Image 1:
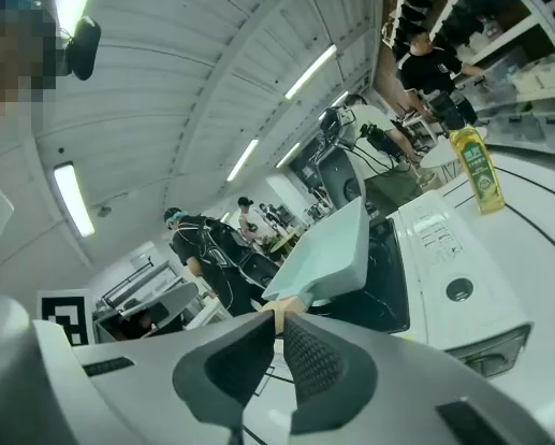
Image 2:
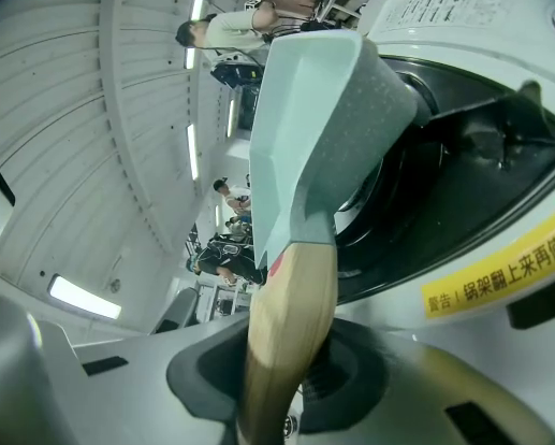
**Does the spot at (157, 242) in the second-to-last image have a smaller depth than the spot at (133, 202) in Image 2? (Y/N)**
N.

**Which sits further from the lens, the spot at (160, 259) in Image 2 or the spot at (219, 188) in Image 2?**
spot at (160, 259) in Image 2

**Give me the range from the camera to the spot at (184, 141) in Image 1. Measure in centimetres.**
229

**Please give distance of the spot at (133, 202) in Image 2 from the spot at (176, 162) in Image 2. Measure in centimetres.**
153

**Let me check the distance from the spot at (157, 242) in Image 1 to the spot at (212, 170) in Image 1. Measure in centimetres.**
222

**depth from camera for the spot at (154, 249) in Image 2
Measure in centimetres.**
307

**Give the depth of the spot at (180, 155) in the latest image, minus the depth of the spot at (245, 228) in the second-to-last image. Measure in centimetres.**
65

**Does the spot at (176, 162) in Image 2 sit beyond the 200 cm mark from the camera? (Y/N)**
Y.

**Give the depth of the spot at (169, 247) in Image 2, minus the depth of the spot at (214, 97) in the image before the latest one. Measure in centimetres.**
162

